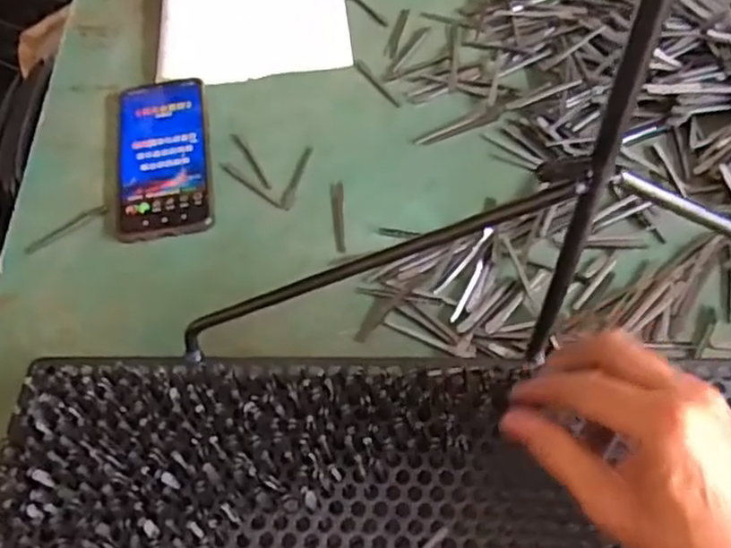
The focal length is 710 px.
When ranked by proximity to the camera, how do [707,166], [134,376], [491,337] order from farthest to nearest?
[707,166]
[491,337]
[134,376]

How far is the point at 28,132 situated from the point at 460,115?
0.374 metres

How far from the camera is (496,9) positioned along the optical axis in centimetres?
67.3

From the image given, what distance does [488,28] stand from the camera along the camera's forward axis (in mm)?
660

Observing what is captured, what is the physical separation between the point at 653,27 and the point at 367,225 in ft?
1.153

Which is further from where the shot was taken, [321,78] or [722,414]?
[321,78]

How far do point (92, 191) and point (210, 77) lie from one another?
0.491ft

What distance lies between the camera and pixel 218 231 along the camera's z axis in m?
0.563

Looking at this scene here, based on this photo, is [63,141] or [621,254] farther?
[63,141]

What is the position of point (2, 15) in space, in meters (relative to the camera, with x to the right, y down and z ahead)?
(-0.600, -0.427, 1.167)

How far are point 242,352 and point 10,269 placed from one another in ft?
0.657

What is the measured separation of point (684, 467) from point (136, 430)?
0.901 ft

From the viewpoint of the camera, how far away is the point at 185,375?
1.339 feet

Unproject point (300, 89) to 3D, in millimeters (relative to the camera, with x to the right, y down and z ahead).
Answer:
(-59, -167, 640)

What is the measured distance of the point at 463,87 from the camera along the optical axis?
0.616 metres

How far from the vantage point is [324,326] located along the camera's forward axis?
507 millimetres

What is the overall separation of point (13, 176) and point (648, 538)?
1.786 feet

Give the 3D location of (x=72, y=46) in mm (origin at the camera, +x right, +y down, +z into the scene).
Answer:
(-280, -217, 674)

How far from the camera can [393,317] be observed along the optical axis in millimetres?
507

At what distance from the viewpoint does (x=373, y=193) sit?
572 mm

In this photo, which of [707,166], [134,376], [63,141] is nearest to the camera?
[134,376]

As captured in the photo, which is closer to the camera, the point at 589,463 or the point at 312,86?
the point at 589,463

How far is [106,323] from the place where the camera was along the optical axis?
0.532 metres
